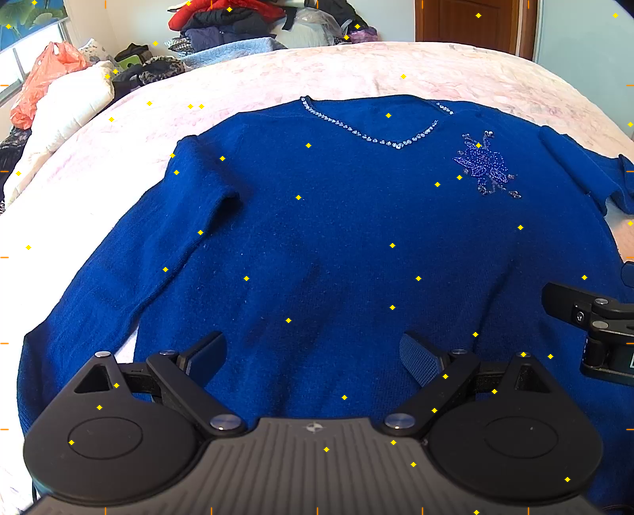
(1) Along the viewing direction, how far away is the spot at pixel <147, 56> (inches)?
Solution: 72.8in
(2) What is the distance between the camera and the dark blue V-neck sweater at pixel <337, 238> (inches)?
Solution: 7.9in
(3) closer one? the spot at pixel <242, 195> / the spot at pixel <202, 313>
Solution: the spot at pixel <202, 313>
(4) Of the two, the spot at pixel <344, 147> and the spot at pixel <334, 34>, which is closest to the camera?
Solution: the spot at pixel <344, 147>
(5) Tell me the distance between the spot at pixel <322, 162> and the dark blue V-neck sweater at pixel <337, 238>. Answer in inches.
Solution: 3.7in
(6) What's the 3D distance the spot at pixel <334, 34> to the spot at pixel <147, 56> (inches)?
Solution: 66.9in
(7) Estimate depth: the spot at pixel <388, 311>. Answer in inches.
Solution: 6.4in
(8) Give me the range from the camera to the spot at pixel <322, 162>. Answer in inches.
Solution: 10.2in
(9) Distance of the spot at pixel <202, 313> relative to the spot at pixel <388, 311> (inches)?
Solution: 4.5in
